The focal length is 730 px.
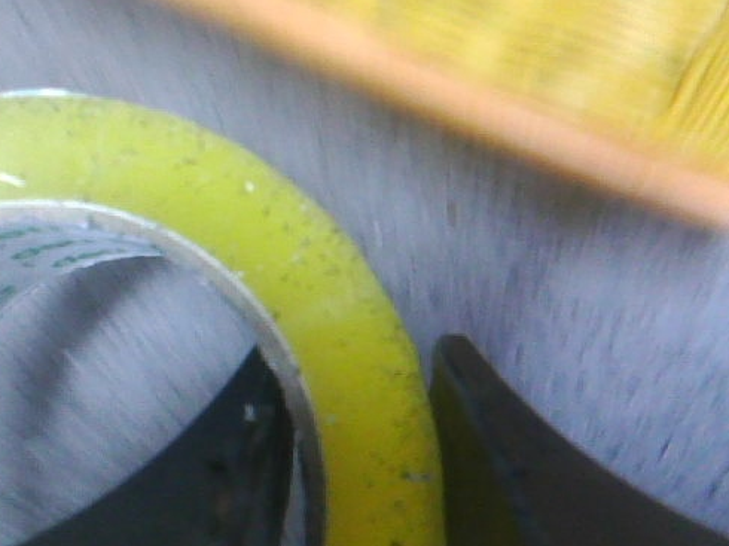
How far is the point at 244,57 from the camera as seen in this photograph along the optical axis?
23.8cm

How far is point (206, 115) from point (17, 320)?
0.08 metres

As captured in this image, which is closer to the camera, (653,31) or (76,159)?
(76,159)

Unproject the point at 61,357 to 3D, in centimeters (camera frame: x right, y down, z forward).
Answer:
(-8.4, 2.3, 20.6)

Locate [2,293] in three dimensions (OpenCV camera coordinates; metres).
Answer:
(-0.065, 0.004, 0.134)

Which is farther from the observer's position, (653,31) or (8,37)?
(8,37)

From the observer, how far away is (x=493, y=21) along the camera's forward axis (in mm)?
225

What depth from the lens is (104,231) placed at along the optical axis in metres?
0.10

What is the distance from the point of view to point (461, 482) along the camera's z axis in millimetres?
94

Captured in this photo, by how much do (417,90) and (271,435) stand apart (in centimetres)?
8.7

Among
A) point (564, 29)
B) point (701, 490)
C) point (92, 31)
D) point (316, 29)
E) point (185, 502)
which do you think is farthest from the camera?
point (92, 31)

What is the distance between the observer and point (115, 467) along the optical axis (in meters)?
0.19

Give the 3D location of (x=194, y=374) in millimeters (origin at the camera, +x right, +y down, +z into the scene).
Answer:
(-46, 27, 201)

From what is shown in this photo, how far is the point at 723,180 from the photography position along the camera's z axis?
0.14 meters

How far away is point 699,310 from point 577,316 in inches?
1.22

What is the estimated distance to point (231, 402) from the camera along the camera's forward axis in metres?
0.09

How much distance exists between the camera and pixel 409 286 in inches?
8.03

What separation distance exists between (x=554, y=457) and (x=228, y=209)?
52 mm

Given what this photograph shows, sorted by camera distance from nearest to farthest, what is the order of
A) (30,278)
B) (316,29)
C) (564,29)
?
(30,278)
(316,29)
(564,29)

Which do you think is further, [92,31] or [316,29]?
[92,31]

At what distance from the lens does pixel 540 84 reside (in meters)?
0.21

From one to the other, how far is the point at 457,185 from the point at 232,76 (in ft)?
0.27
